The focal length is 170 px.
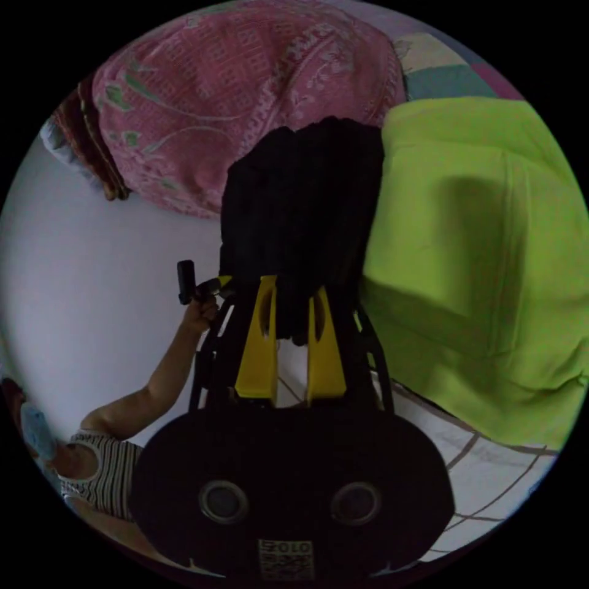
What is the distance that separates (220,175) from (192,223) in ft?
1.594

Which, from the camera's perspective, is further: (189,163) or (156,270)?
(156,270)

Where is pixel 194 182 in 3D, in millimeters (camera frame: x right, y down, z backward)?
(-334, -387, -426)

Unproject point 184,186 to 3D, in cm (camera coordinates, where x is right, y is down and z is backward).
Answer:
(-38.3, -39.1, -43.9)

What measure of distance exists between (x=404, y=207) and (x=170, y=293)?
1029 mm

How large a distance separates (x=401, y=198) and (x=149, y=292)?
105.6 cm

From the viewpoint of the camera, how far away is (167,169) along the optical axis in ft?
1.022

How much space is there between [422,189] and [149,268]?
1050 mm

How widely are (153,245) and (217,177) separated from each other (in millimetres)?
568

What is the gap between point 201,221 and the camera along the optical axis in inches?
31.38

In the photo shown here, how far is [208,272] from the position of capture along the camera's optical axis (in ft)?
2.936

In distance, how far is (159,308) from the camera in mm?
768

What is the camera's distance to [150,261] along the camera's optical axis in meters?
0.688

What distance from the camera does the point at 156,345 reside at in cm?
78.1

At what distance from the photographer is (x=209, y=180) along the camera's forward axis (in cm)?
43.1

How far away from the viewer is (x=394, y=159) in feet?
0.292

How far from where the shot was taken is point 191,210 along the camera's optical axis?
0.664 metres

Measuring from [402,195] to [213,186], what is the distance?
1.976 feet

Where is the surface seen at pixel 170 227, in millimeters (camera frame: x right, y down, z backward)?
(-654, -383, -711)

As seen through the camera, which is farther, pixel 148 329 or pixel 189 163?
pixel 148 329
